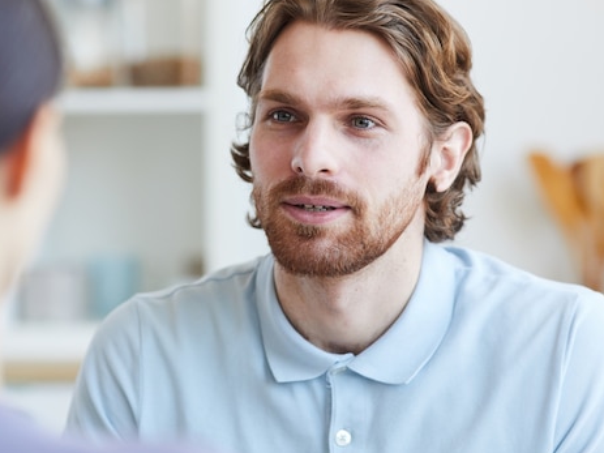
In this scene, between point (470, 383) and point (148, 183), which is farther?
point (148, 183)

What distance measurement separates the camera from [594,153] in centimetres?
265

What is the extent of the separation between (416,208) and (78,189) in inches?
61.9

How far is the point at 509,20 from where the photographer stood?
266cm

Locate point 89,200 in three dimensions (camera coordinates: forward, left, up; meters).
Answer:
(2.89, 0.57, 0.07)

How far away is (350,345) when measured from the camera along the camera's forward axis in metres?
1.45

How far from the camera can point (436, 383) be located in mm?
1393

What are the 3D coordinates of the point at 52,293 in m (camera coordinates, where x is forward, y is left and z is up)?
(2.74, 0.63, -0.17)

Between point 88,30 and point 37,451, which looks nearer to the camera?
point 37,451

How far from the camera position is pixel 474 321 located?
1444 mm

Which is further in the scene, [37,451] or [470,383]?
[470,383]

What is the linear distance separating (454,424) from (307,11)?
579 millimetres

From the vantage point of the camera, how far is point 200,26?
2.69 m

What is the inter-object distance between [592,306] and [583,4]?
4.62 feet

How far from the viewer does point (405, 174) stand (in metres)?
1.47

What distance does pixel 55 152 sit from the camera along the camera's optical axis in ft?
2.20

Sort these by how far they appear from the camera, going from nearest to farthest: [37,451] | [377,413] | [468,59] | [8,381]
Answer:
[37,451]
[377,413]
[468,59]
[8,381]

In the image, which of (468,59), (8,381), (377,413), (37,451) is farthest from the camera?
(8,381)

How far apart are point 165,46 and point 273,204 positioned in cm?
140

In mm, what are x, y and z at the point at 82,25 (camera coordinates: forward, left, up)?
(2668, 541, 496)

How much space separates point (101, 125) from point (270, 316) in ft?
5.10

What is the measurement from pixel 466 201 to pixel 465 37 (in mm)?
1072

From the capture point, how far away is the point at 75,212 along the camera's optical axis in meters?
2.90
